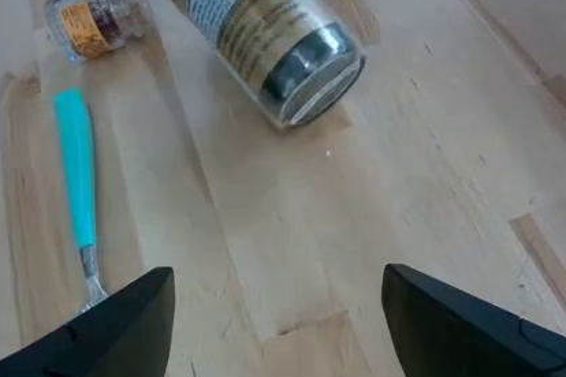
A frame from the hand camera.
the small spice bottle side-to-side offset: Left by 10.4 cm
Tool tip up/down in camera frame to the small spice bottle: Up
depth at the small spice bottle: 27.3 cm
